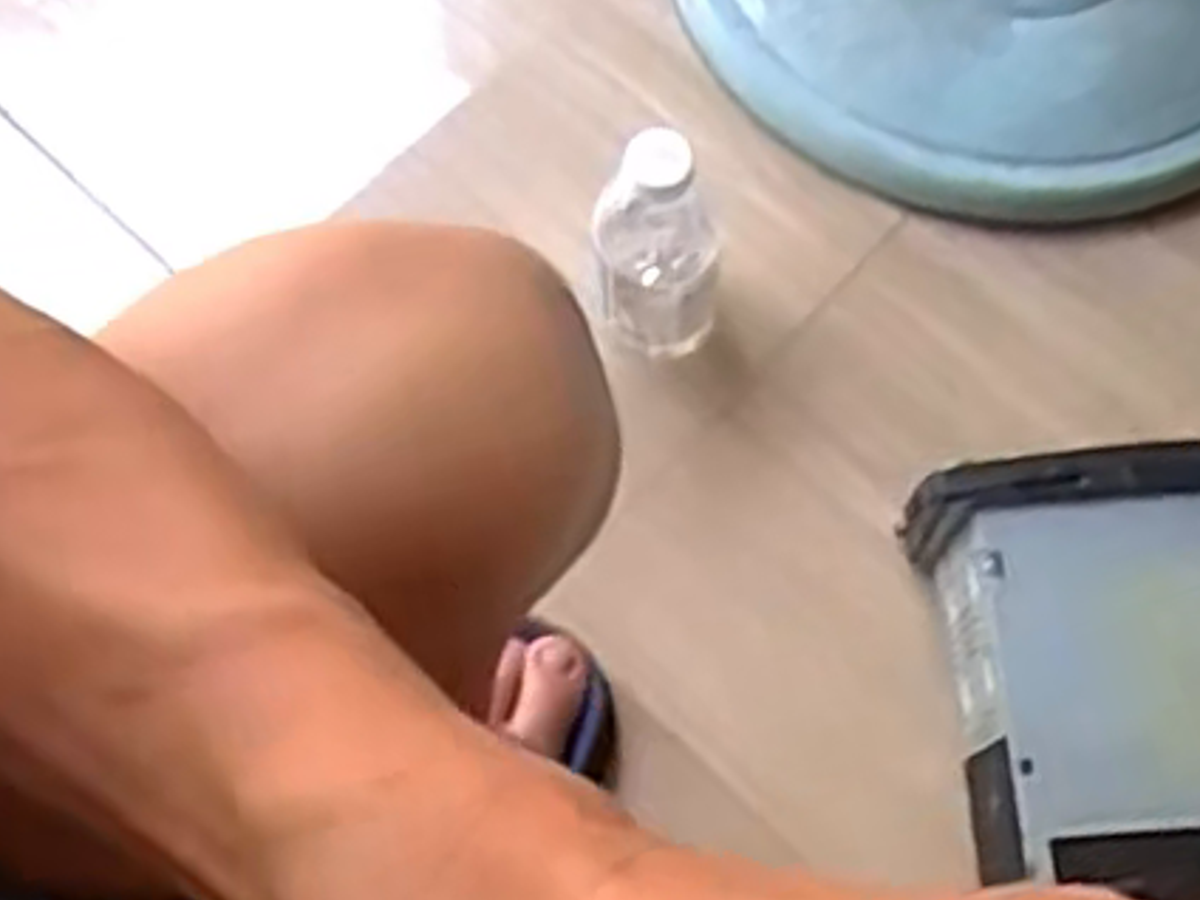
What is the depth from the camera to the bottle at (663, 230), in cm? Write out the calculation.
Edge pixels: (643, 129), (676, 359)
Real size across the view ≈ 11.4 cm
Size in the image = √((676 - 643)² + (359 - 129)²) = 232 px
Focal length ≈ 1590 px
Depth = focal length · real size / size in the image = 1590 · 11.4 / 232 = 78.1 cm
